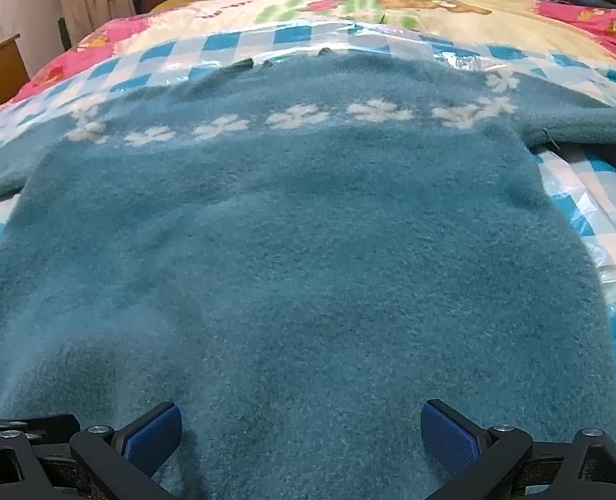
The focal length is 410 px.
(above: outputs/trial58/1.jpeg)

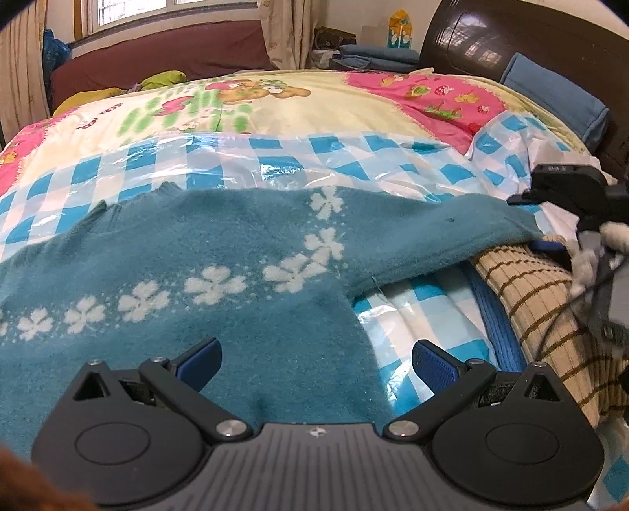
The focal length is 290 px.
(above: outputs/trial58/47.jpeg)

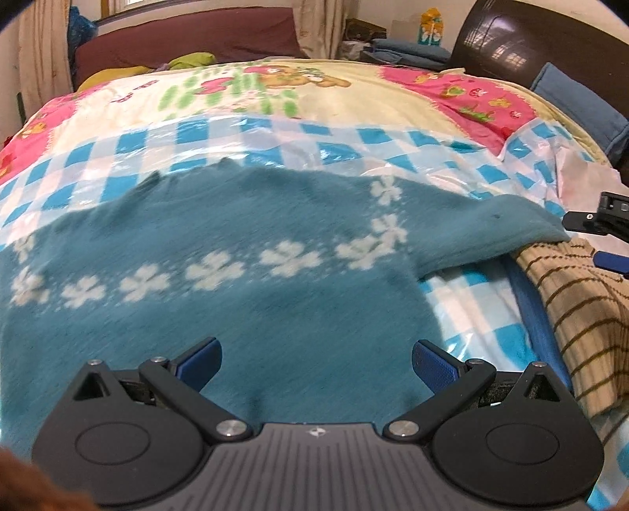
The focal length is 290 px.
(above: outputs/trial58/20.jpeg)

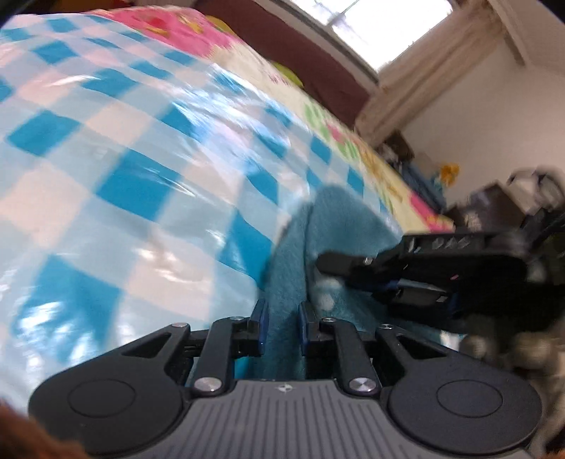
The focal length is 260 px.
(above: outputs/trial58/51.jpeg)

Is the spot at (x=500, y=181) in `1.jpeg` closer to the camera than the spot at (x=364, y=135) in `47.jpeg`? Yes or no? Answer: yes
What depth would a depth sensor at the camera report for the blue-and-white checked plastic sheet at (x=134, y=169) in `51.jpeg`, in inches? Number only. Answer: 7.1
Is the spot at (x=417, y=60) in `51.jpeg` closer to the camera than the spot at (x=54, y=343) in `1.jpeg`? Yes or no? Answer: no
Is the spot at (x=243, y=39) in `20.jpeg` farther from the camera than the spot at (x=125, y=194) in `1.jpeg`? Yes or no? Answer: yes
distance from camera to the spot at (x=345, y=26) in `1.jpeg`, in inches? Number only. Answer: 22.2
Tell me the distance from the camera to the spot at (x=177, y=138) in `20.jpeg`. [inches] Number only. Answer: 16.2
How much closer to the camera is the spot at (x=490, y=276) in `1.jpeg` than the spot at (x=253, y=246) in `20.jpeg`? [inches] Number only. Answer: 3.5
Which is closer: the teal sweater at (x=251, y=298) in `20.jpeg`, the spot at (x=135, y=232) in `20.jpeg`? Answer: teal sweater at (x=251, y=298) in `20.jpeg`
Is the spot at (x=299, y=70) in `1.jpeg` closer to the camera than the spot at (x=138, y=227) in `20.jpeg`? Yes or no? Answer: no
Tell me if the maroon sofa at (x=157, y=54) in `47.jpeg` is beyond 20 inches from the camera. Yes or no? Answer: yes
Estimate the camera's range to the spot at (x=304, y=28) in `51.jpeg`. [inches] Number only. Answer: 62.3
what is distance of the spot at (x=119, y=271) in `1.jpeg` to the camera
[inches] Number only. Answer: 9.5
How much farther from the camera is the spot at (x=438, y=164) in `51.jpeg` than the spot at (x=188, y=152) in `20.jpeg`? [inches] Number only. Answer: 59.8
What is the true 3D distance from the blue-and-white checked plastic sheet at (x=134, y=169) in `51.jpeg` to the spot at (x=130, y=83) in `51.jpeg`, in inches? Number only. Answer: 5.8
